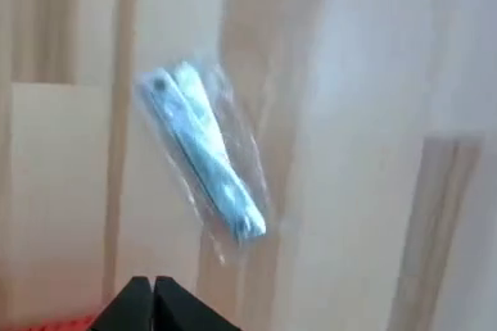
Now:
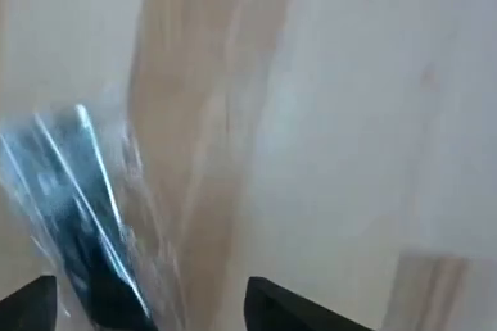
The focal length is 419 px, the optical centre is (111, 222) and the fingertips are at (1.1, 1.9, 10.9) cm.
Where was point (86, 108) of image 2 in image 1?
[193, 60]
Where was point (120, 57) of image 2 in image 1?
[213, 23]
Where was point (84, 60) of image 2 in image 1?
[190, 29]
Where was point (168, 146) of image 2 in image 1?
[248, 78]
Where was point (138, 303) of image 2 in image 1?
[235, 179]
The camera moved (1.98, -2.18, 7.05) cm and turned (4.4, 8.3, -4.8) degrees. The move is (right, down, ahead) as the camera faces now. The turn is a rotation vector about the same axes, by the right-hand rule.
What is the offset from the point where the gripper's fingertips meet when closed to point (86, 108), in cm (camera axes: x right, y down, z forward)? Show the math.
In image 1: (193, 60)
Lens distortion: small
With the camera's turn undone = (193, 60) rotated by (-4.4, -8.3, 4.8) degrees = (141, 103)
Parallax in x = 141 - 86 = 55 px
Pixels from centre = 141 - 111 = 30 px
Depth = (focal length * move right - pixels from centre * move ahead) / parallax = (419 * 1.98 - 30 * 7.05) / 55 = (829.62 - 211.5) / 55 = 618.12 / 55 = 11.2 cm
Right of the camera = (x - centre x) * depth / focal length = (86 - 111) * 11.2 / 419 = -0.7 cm
Down from the camera = (y - centre y) * depth / focal length = (108 - 222) * 11.2 / 419 = -3.0 cm
From the fingertips = (right, down, depth) - fingertips = (-0.7, -3.0, 11.2) - (1.1, 1.9, 10.9) = (-1.8, -4.9, 0.3) cm
Would the fingertips close on that exact spot? no
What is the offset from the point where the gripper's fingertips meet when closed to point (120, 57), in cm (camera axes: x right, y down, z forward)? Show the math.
In image 1: (213, 23)
Lens distortion: small
With the camera's turn undone = (213, 23) rotated by (-4.4, -8.3, 4.8) degrees = (162, 72)
Parallax in x = 162 - 120 = 42 px
Pixels from centre = 162 - 111 = 51 px
Depth = (focal length * move right - pixels from centre * move ahead) / parallax = (419 * 1.98 - 51 * 7.05) / 42 = (829.62 - 359.55) / 42 = 470.07 / 42 = 11.2 cm
Right of the camera = (x - centre x) * depth / focal length = (120 - 111) * 11.2 / 419 = 0.2 cm
Down from the camera = (y - centre y) * depth / focal length = (57 - 222) * 11.2 / 419 = -4.4 cm
From the fingertips = (right, down, depth) - fingertips = (0.2, -4.4, 11.2) - (1.1, 1.9, 10.9) = (-0.9, -6.3, 0.3) cm
Would the fingertips close on that exact spot? no
